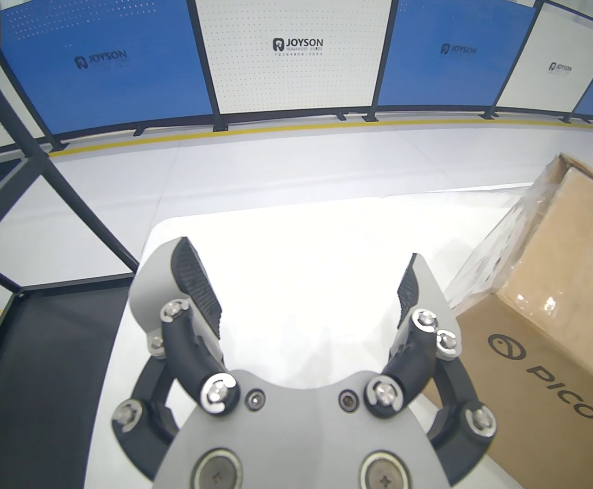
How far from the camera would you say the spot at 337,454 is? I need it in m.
0.049 m

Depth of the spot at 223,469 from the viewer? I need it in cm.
4.9 cm

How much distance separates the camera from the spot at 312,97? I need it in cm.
204.8 cm

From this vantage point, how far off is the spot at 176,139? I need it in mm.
1939 mm

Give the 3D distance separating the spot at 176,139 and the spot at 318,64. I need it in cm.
141.8 cm

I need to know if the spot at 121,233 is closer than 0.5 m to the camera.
No

